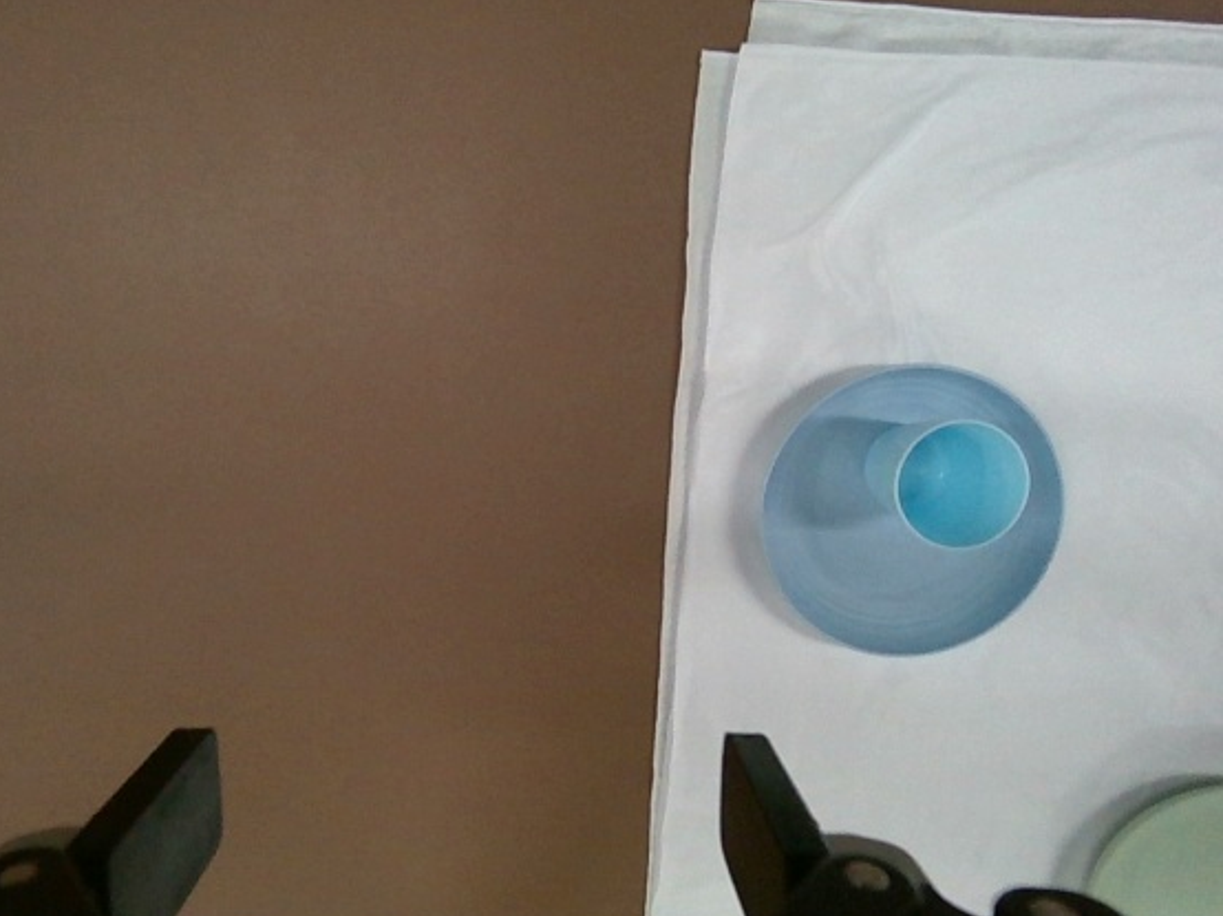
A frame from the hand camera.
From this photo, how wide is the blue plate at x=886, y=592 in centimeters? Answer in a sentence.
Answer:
Width-wise, the blue plate at x=886, y=592 comes in at 19.9 cm.
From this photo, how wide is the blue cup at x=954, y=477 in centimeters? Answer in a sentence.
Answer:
Width-wise, the blue cup at x=954, y=477 comes in at 9.7 cm.
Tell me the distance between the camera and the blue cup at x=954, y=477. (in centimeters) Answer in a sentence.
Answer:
The blue cup at x=954, y=477 is at a depth of 55.7 cm.
